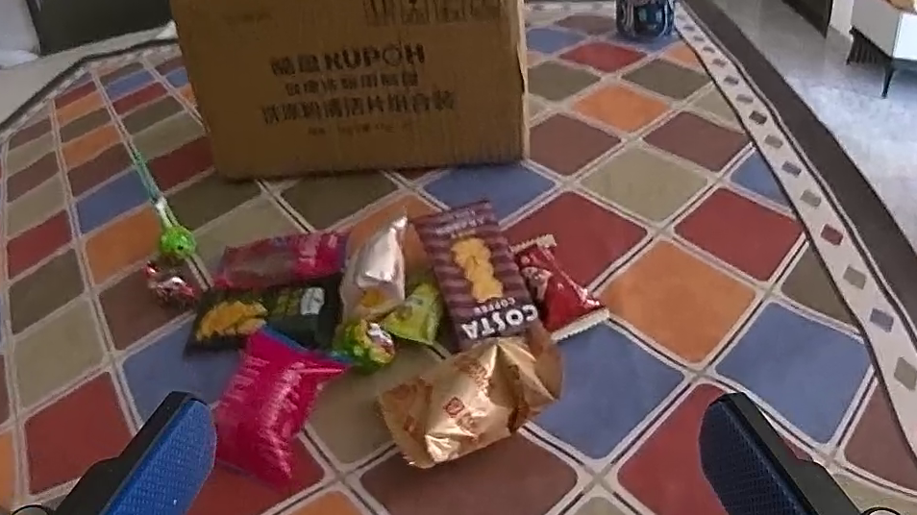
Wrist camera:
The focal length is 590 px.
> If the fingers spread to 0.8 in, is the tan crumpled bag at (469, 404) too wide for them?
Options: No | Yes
Yes
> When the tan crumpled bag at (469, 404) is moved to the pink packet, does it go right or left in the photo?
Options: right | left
left
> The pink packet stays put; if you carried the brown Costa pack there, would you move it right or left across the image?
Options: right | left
left
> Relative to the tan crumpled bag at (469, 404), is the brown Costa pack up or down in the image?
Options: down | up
up
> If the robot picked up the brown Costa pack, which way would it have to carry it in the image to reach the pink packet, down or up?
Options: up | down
down
